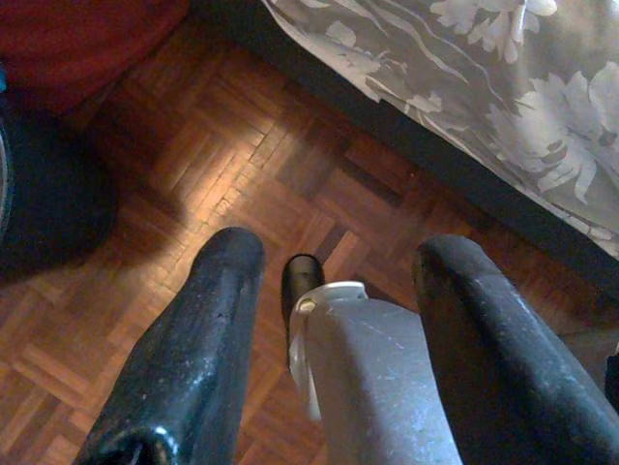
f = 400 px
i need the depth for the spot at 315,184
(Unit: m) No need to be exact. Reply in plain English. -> The range from the camera to the spot at 315,184 is 0.65 meters.
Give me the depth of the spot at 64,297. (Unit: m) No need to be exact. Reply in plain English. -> The distance between the camera and the spot at 64,297 comes out to 0.64 meters.
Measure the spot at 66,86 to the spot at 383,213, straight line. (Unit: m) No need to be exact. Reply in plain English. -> Between the spot at 66,86 and the spot at 383,213, the distance is 0.50 meters.
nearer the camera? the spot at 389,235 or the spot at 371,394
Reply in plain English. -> For the spot at 389,235 versus the spot at 371,394, closer to the camera is the spot at 371,394.
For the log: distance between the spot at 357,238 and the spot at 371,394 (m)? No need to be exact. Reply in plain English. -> The distance separating the spot at 357,238 and the spot at 371,394 is roughly 0.52 meters.
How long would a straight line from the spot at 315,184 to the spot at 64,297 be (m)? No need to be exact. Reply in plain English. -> Measured in 3D, the distance from the spot at 315,184 to the spot at 64,297 is 0.45 meters.
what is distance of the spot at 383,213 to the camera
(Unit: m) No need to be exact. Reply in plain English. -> In this image, the depth of the spot at 383,213 is roughly 0.65 meters.
